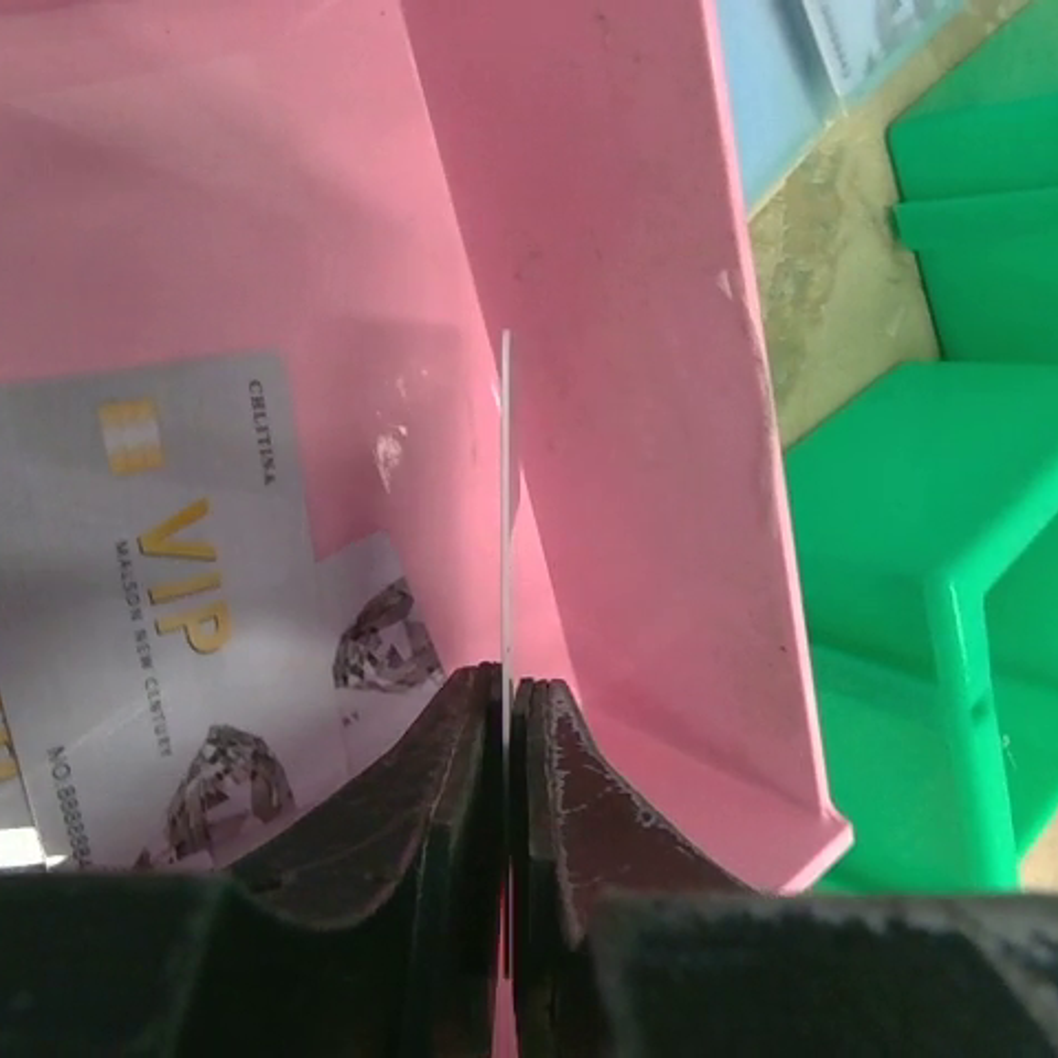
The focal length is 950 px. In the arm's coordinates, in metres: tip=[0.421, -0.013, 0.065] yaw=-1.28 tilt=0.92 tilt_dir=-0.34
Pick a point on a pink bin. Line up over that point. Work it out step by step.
Pink bin: pixel (607, 331)
Going straight down, the gripper lands at: (370, 630)
Error right in the picture ≈ 0.026 m
Error up in the picture ≈ 0.057 m
Picture right, in the arm's axes = (cos(yaw), sin(yaw)) = (cos(-1.28), sin(-1.28)) = (0.287, -0.958)
Picture up, in the arm's axes = (-sin(yaw), cos(yaw)) = (0.958, 0.287)
Move = error right * picture right + error up * picture up = 0.026 * (0.287, -0.958) + 0.057 * (0.958, 0.287) = (0.062, -0.009) m
Target = tip + move = (0.421, -0.013) + (0.062, -0.009) = (0.483, -0.022) m
Length of the move = sqrt(0.062^2 + (-0.009)^2) = 0.063 m
Lined up already (within 0.02 m)? 0.063 >= 0.02, so no
